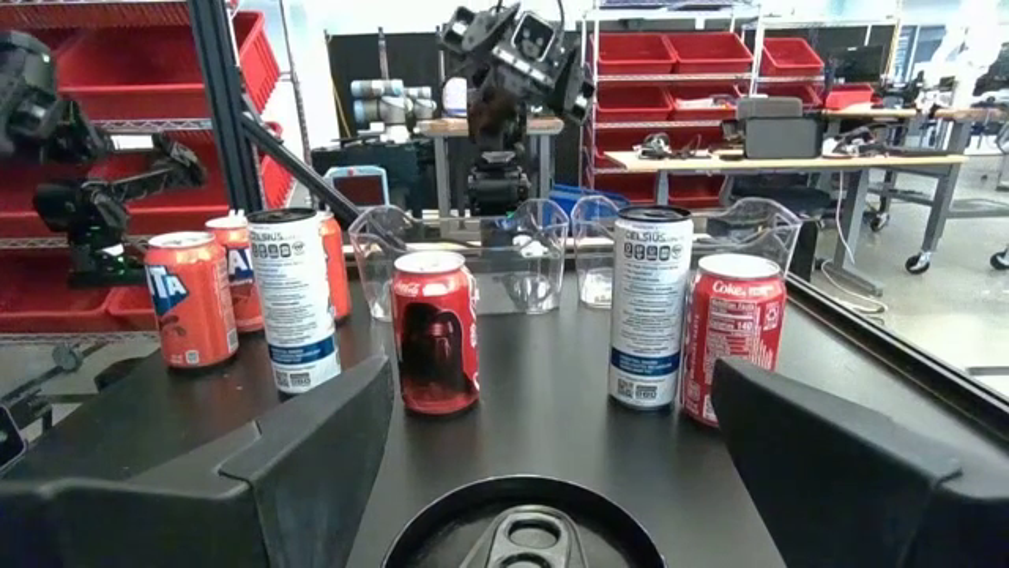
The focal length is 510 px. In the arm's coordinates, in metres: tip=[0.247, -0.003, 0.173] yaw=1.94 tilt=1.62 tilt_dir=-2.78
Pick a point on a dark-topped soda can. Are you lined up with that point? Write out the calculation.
Dark-topped soda can: at (508, 535)
Spot straight below the gripper: below the image
Error right in the image: about -0.012 m
Error up in the image: about -0.014 m (measured in the arm's xy plane; from this camera angle, the point appears above the landing spot)
Image right, in the arm's axes = (cos(yaw), sin(yaw)) = (cos(1.94), sin(1.94)) = (-0.361, 0.933)
Image up, in the arm's axes = (-sin(yaw), cos(yaw)) = (-0.933, -0.361)
Move = error right * image right + error up * image up = -0.012 * (-0.361, 0.933) + (-0.014) * (-0.933, -0.361) = (0.017, -0.006) m
Target = tip + move = (0.247, -0.003) + (0.017, -0.006) = (0.264, -0.009) m
Distance to move = sqrt(0.017^2 + (-0.006)^2) = 0.018 m
Lined up (within 0.02 m)? 0.018 < 0.02, so yes
